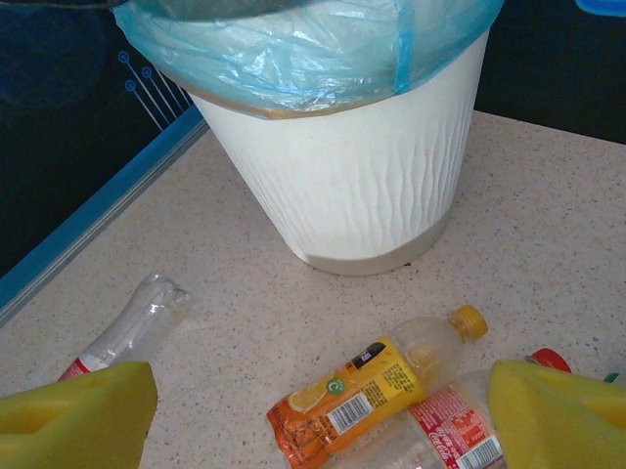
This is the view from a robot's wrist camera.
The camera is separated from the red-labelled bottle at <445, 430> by 27.7 cm.
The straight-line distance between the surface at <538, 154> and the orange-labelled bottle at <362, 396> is 36.9 cm.
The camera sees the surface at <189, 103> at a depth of 72.1 cm.
